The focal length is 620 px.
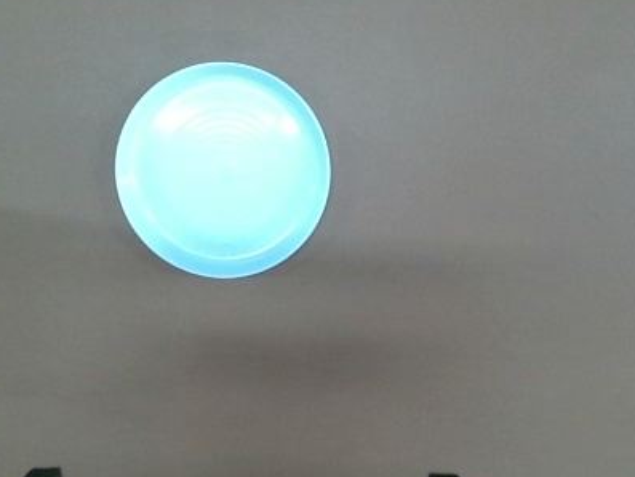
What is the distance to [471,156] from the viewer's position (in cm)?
56.9

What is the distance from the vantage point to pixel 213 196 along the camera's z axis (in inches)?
21.73

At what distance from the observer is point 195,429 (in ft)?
1.907

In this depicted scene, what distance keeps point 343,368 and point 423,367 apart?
76mm

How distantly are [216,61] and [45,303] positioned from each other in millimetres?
269

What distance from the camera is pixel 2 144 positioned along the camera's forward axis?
1.761 ft

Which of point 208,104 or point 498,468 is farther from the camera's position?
point 498,468

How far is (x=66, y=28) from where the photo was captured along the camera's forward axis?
1.737 feet

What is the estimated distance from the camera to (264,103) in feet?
1.776

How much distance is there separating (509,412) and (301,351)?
0.698ft

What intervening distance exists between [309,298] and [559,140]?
269mm

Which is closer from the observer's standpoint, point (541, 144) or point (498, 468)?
point (541, 144)

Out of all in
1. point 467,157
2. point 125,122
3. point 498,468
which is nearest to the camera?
point 125,122

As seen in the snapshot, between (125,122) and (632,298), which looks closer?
(125,122)

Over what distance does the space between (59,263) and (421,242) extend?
331mm

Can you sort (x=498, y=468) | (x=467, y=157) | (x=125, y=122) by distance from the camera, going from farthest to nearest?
(x=498, y=468) > (x=467, y=157) > (x=125, y=122)

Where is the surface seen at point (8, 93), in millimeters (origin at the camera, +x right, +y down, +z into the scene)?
(-270, -126, 532)

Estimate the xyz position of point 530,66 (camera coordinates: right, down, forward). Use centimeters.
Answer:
(18.8, -15.2, 56.3)

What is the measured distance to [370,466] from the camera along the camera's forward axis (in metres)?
0.599

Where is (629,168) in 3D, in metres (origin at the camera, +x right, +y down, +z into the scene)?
(0.286, -0.064, 0.581)

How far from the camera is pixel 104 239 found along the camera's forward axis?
0.554m

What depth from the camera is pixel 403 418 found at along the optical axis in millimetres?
595

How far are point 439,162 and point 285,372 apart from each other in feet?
0.787
